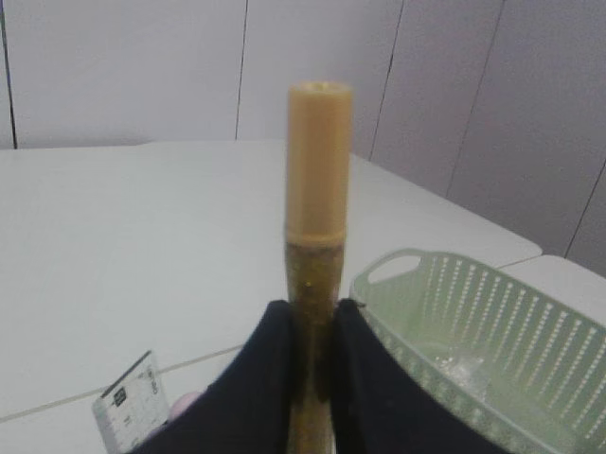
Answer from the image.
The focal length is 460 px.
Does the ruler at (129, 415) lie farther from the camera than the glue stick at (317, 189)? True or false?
true
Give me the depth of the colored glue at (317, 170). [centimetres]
about 8.9 cm
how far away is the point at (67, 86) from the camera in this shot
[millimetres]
about 775 mm
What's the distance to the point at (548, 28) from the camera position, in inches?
about 46.0 in
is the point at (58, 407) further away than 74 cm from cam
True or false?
false
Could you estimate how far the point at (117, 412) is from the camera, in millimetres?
about 158 mm
